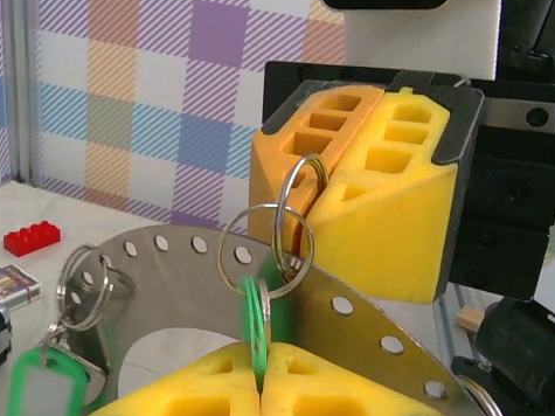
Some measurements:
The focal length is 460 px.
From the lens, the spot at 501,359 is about 40 cm away.
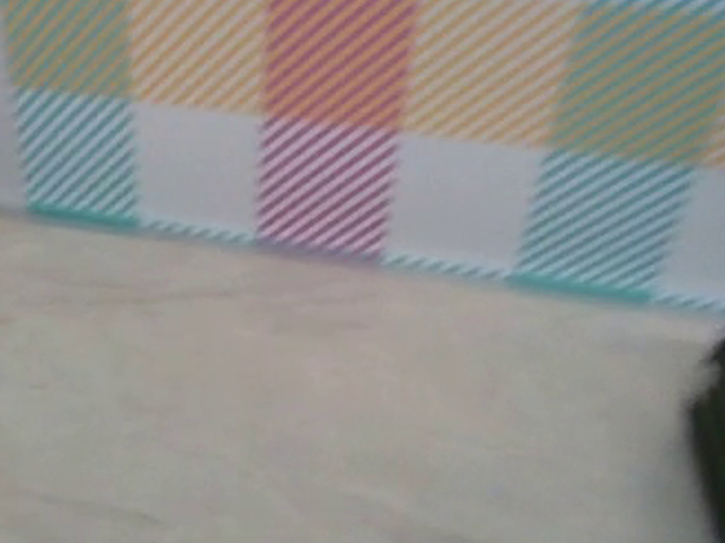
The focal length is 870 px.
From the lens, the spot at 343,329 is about 52 cm away.
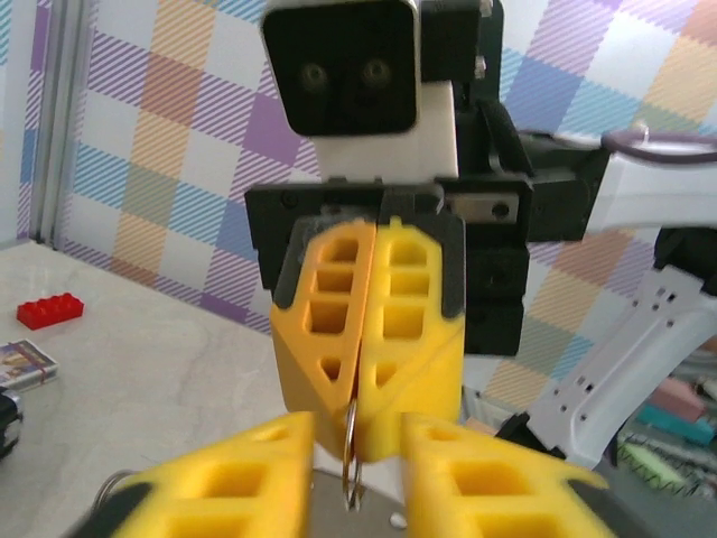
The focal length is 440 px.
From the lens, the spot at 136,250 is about 77 cm away.
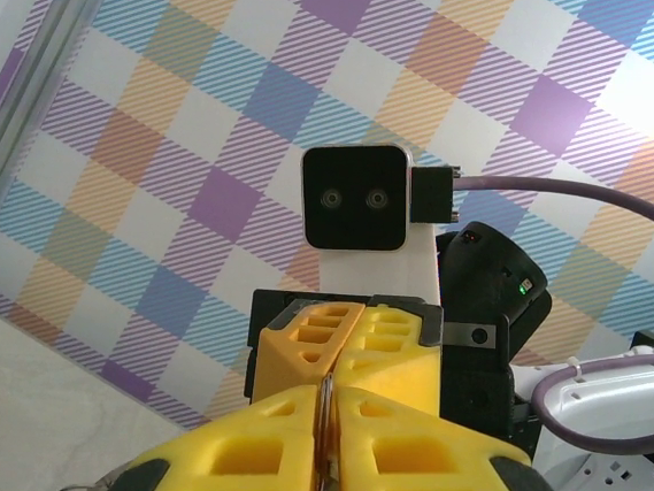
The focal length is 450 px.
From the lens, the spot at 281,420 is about 8 cm away.
